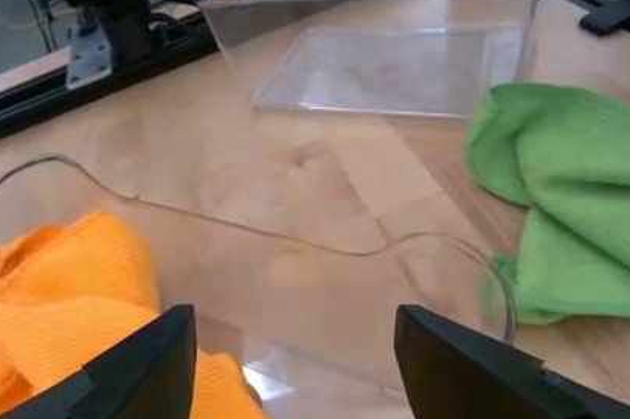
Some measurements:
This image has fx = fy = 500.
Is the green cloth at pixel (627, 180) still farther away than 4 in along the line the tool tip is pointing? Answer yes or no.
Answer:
Yes
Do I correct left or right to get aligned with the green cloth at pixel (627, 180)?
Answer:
Right, no doubt.
